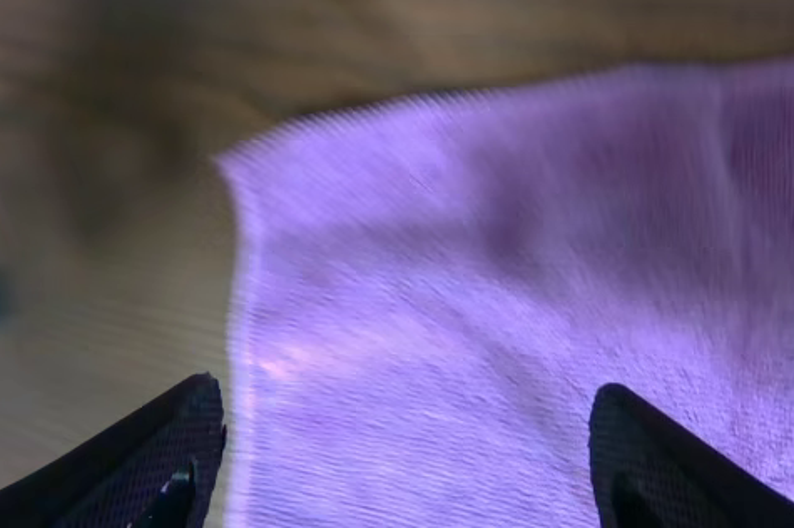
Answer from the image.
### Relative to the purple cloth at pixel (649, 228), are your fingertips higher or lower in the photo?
lower

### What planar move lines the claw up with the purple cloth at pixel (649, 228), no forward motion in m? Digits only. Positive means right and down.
[0.068, -0.008]

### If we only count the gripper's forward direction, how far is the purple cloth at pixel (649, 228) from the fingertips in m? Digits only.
0.065

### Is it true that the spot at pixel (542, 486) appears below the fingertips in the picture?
yes

